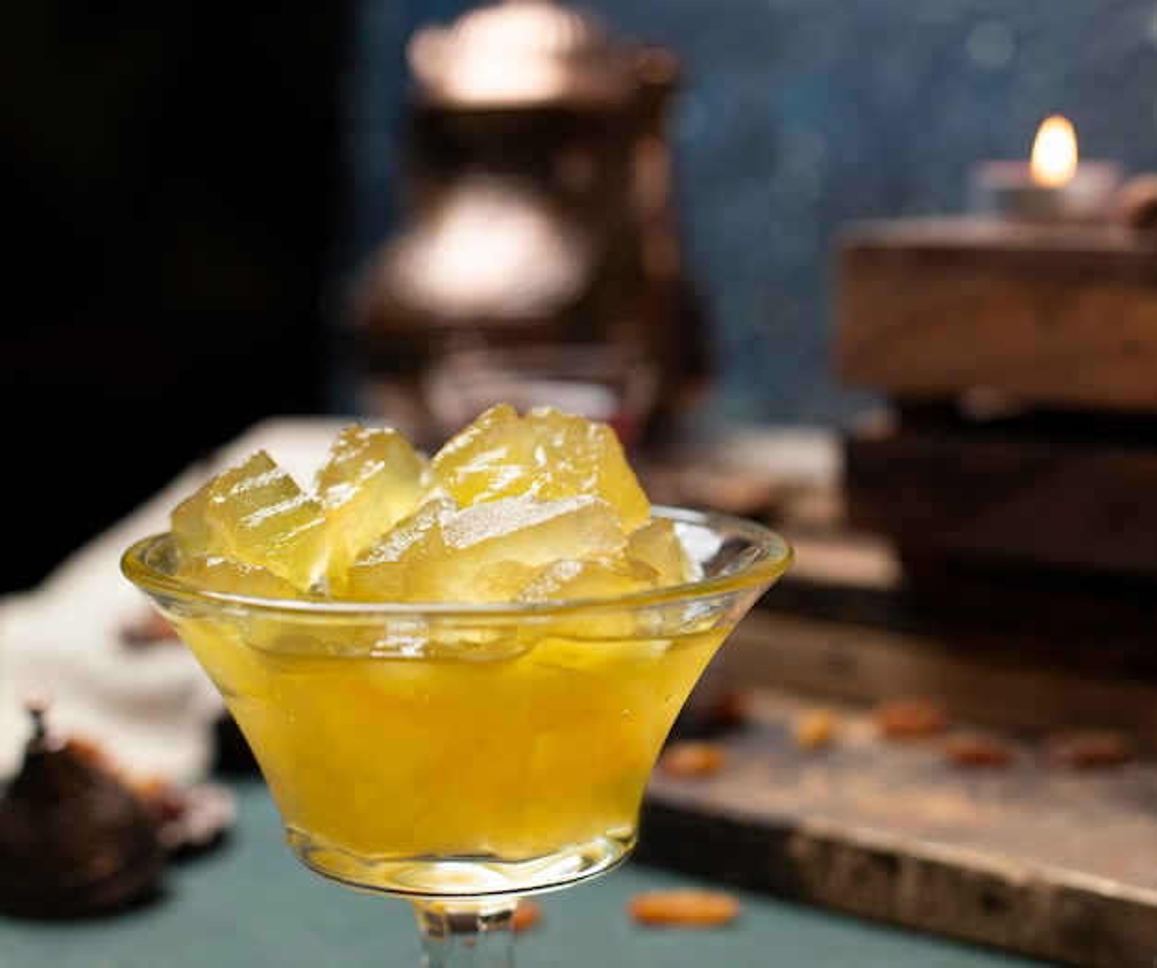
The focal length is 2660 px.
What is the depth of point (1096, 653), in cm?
61.5
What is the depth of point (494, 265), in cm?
79.2
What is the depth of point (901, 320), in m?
0.625
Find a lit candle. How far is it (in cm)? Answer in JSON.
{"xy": [1047, 181], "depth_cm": 64.7}
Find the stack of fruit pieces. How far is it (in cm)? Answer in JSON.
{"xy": [435, 520], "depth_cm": 37.9}
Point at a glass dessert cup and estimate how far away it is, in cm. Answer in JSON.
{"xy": [466, 725], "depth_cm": 37.0}
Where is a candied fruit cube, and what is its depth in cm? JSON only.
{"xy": [540, 460], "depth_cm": 40.8}
